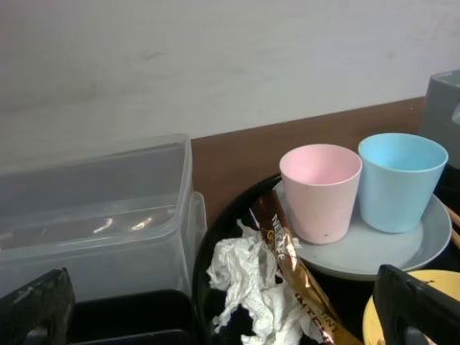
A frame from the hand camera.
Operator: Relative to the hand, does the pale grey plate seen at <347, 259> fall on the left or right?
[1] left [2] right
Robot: [2]
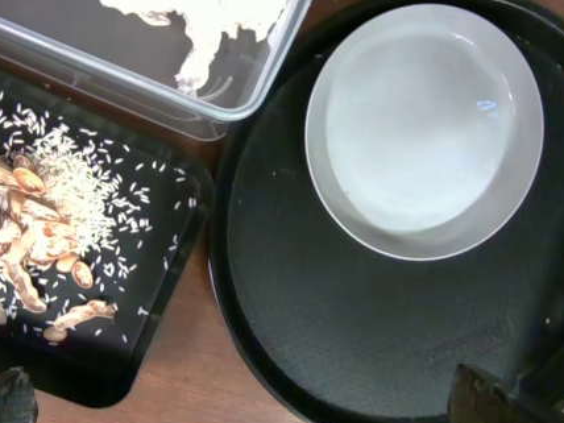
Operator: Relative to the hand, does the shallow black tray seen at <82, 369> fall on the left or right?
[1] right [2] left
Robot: [2]
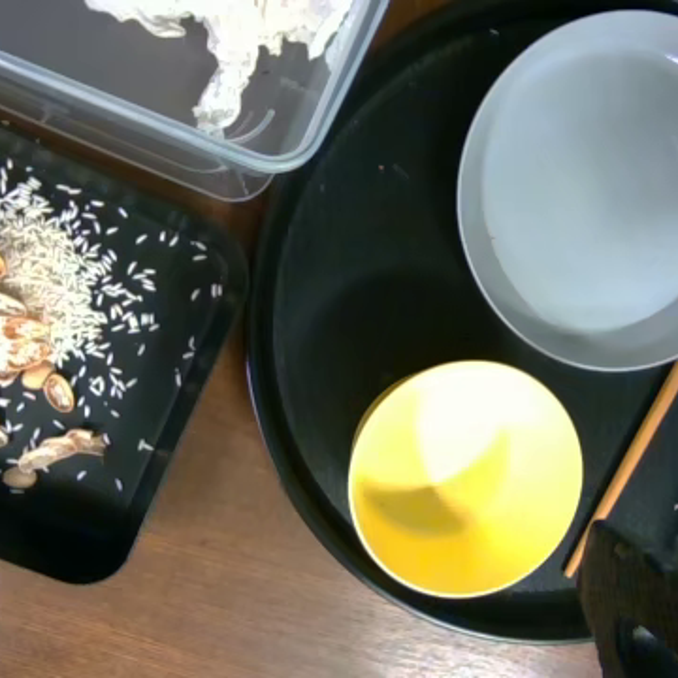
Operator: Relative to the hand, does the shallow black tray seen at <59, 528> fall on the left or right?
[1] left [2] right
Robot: [1]
